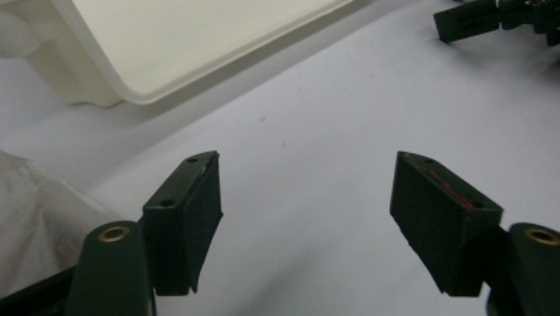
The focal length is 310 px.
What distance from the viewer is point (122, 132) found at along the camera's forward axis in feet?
0.58

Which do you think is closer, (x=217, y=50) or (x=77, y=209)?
(x=77, y=209)

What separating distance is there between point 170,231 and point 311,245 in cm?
9.5

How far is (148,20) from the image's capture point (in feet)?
0.75

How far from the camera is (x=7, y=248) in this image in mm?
118

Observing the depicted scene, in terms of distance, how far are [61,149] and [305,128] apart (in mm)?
138

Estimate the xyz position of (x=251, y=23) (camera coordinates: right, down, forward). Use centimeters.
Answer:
(-2.2, -10.4, 23.6)

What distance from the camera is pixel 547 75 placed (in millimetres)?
231

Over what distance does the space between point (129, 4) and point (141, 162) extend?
147 millimetres

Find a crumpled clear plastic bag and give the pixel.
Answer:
[20,211]

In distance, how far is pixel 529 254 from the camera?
0.06 metres

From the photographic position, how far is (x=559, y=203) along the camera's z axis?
0.572 feet

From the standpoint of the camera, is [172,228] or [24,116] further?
[24,116]

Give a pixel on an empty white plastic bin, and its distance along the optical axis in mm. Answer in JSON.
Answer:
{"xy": [139, 91], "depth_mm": 158}

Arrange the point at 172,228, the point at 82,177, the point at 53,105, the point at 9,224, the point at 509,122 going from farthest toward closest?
the point at 509,122, the point at 53,105, the point at 82,177, the point at 9,224, the point at 172,228

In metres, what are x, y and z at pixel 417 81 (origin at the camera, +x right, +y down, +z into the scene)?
(0.097, -0.054, 0.217)

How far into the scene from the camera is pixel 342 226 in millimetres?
158

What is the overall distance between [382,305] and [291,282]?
4.3 cm

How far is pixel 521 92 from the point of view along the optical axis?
219 millimetres
